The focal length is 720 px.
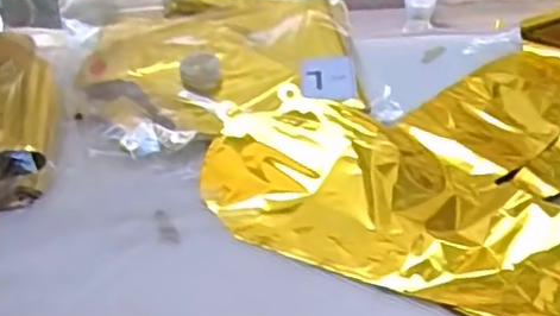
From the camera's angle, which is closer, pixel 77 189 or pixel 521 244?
pixel 521 244

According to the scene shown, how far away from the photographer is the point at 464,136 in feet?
1.720

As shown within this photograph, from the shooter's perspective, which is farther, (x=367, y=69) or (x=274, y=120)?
(x=367, y=69)

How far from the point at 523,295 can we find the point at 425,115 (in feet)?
0.545

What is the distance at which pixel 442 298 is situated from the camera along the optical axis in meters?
0.429

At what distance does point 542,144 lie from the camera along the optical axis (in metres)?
0.511

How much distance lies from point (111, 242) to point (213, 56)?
178mm

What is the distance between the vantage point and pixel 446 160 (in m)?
0.505

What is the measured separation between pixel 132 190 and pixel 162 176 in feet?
0.077

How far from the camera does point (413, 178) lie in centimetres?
49.3

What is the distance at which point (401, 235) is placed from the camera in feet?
1.519

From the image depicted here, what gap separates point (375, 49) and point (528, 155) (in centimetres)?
17.9

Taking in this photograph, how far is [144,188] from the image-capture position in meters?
0.493

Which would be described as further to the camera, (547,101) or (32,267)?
(547,101)

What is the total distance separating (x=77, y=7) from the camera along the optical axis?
61.8 cm

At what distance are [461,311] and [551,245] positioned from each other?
7.7 centimetres

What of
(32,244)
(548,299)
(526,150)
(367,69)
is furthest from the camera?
(367,69)

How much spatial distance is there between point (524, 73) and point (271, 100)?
0.650 ft

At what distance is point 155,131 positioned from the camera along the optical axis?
1.734 feet

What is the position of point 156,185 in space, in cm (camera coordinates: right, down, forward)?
(-8.6, 2.0, 49.4)

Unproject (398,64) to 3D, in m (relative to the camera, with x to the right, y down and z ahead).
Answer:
(0.100, -0.078, 0.617)

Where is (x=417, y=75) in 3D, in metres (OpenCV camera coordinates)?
(0.114, -0.068, 0.608)

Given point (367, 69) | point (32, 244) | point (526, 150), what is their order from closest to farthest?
point (32, 244) → point (526, 150) → point (367, 69)
